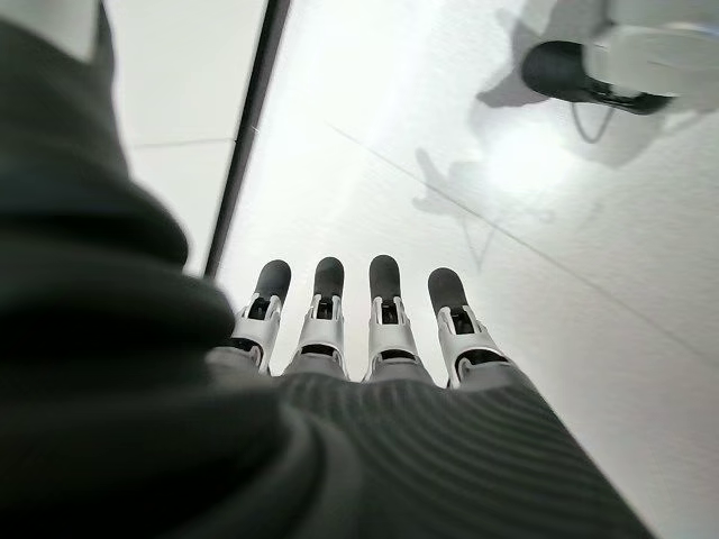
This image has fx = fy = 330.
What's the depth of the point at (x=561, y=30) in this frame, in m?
0.469 meters

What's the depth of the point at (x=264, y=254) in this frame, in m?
0.883 meters

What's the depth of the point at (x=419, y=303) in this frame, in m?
0.724 meters

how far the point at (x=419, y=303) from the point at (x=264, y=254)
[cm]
41.8 centimeters

